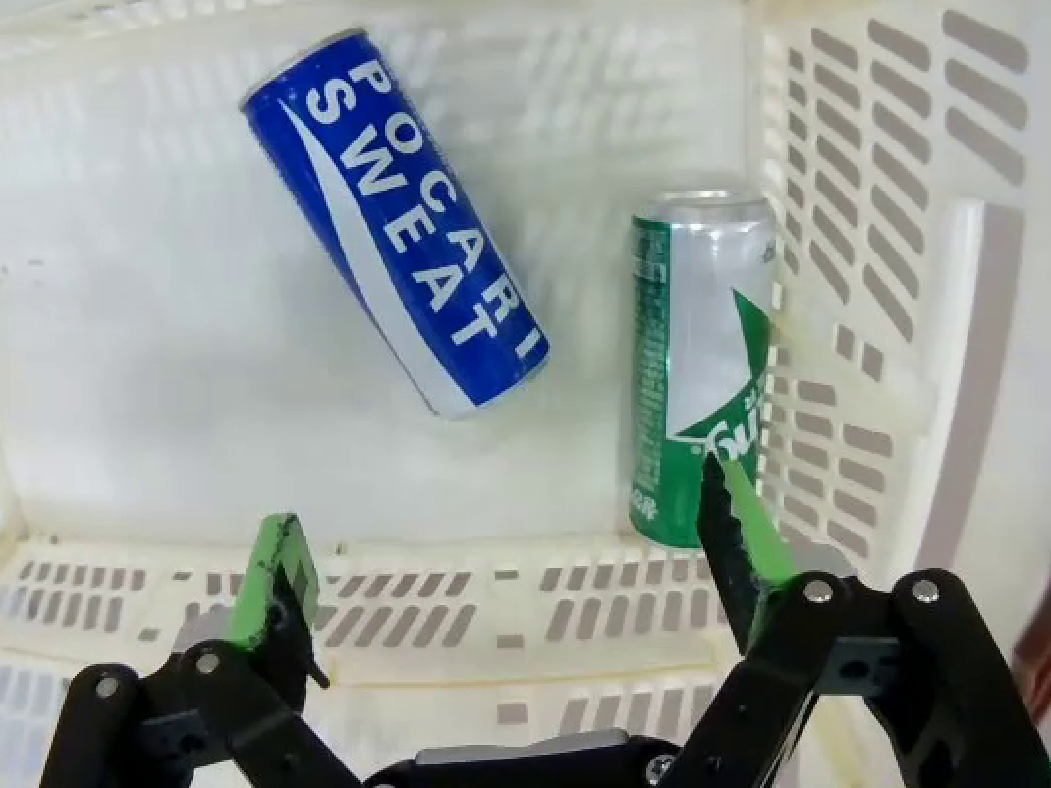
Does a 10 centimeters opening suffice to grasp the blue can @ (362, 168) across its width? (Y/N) Y.
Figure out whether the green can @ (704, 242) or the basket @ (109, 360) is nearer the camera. The green can.
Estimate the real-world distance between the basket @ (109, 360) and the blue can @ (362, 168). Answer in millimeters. 163 millimeters.
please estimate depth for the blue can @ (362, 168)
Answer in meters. 0.215 meters.
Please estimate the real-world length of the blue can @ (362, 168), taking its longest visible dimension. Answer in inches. 5.0 inches.
